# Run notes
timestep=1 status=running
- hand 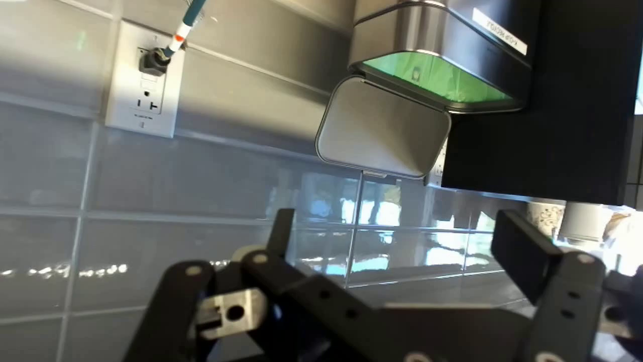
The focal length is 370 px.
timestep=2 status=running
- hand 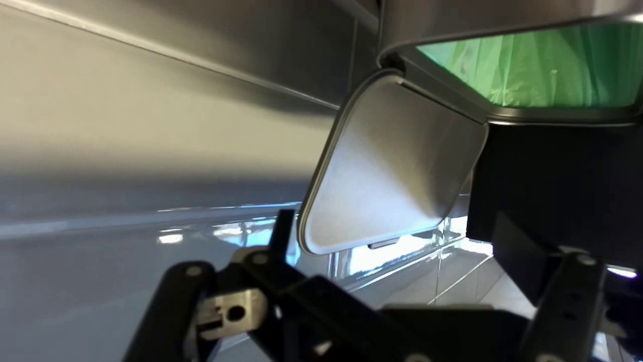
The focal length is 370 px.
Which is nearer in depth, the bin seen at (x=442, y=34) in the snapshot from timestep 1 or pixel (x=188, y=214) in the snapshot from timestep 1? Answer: That would be the bin seen at (x=442, y=34) in the snapshot from timestep 1.
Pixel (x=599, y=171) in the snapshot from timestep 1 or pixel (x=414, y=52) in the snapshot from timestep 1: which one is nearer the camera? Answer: Pixel (x=414, y=52) in the snapshot from timestep 1 is closest.
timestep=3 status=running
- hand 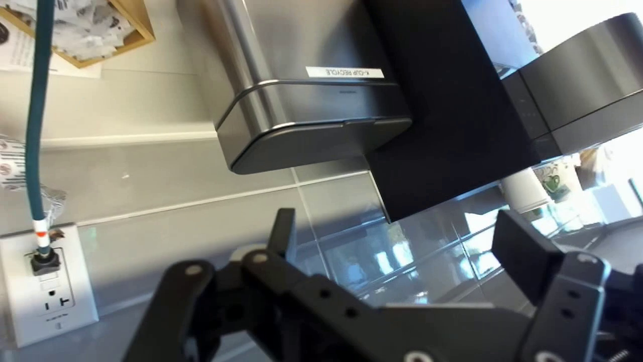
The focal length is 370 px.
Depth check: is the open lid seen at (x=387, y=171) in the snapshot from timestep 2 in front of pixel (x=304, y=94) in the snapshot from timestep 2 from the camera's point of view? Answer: Yes.
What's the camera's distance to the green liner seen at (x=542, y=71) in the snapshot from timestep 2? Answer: That's 31.5 cm.
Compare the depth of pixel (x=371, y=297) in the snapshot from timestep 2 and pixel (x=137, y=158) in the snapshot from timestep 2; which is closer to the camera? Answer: Pixel (x=137, y=158) in the snapshot from timestep 2 is the nearer one.
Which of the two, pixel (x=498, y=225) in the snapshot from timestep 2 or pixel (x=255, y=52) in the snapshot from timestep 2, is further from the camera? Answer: It's pixel (x=255, y=52) in the snapshot from timestep 2.
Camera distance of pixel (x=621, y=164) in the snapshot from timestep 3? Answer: 141.8 cm.
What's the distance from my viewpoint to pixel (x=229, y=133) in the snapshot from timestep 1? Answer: The camera is 48.6 cm from pixel (x=229, y=133) in the snapshot from timestep 1.
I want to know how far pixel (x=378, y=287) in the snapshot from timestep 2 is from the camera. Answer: Its depth is about 54.8 cm.
